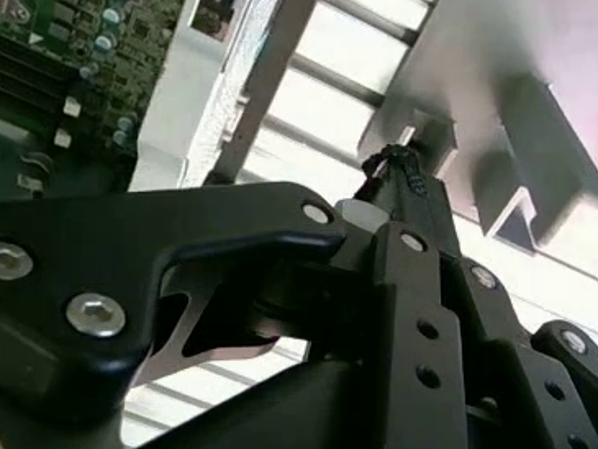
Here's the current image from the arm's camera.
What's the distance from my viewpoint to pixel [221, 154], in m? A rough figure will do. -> ~0.37 m
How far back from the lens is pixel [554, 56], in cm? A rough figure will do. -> ~34 cm
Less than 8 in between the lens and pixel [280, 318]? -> Yes
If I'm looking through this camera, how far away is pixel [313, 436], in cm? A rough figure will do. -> ~8 cm
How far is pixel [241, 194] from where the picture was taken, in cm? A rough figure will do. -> ~11 cm
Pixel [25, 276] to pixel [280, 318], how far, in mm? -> ~46 mm
